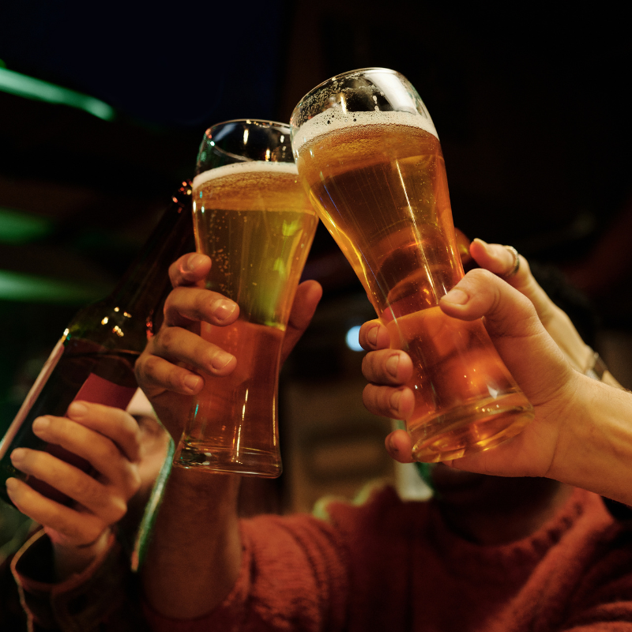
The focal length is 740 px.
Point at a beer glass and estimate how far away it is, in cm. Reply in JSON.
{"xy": [404, 251], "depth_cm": 36.9}
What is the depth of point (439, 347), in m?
0.37
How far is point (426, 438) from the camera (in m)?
0.35
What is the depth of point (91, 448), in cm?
42.3
